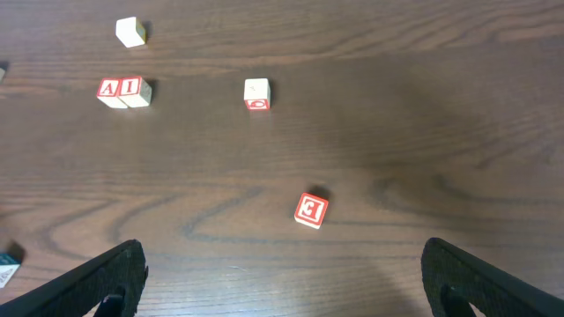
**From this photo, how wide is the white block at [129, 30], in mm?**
40 millimeters

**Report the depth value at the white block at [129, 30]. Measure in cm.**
42.8 centimeters

